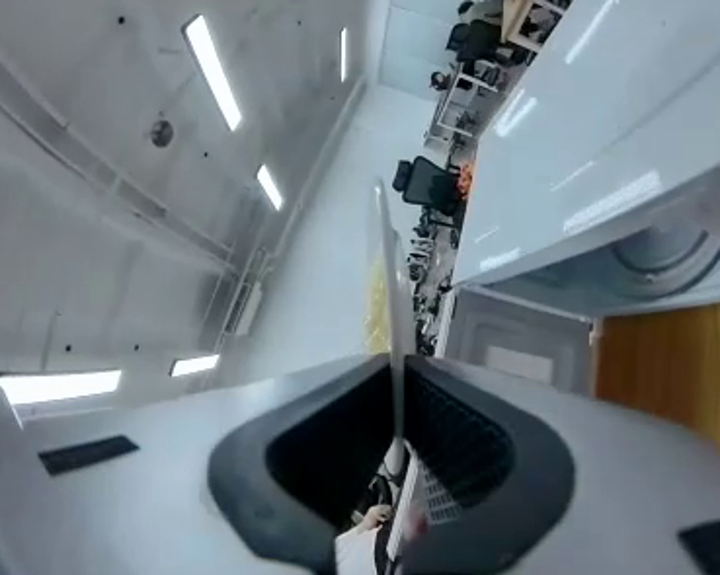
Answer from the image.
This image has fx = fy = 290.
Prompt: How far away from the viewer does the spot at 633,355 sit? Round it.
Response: Depth: 33 cm.

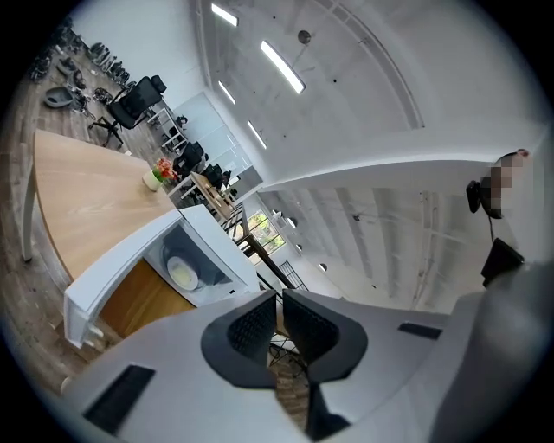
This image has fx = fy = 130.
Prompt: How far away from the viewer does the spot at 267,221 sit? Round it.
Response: Depth: 691 cm.

